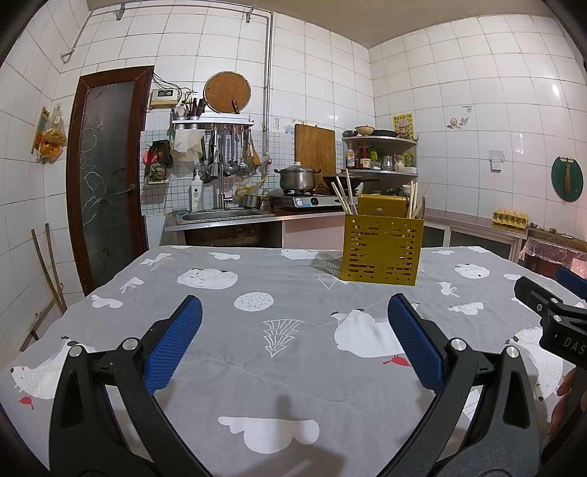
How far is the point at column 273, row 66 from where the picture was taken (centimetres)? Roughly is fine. Approximately 156 cm.
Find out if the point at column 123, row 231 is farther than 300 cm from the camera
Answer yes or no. No
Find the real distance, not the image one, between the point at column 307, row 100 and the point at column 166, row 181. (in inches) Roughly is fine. Just about 54 in.
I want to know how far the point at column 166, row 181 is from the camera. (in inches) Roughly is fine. It's about 50 in away.
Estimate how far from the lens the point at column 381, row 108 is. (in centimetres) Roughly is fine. Roughly 214 cm from the viewpoint.
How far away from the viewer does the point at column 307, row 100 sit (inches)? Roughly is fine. Approximately 71 in.
